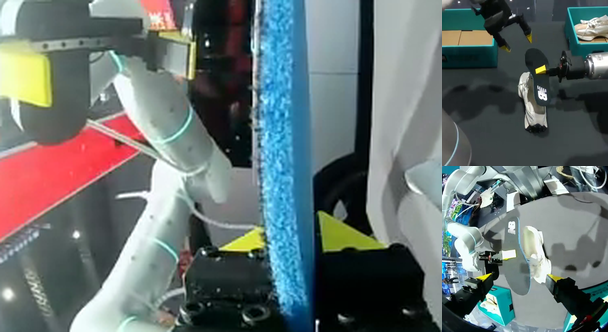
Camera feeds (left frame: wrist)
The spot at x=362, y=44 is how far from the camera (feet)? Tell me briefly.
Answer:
Estimated at 7.4 feet.
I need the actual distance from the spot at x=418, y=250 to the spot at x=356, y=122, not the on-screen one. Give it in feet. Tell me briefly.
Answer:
Looks like 6.9 feet.
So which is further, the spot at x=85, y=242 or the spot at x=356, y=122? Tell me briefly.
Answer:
The more distant is the spot at x=85, y=242.
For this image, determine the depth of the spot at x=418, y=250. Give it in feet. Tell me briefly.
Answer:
Estimated at 1.7 feet.
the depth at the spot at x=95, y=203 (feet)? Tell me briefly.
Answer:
20.0 feet, roughly.
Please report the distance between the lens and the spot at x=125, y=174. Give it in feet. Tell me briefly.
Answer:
Somewhere near 21.6 feet.
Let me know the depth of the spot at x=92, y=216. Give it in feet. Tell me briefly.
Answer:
Approximately 19.8 feet.
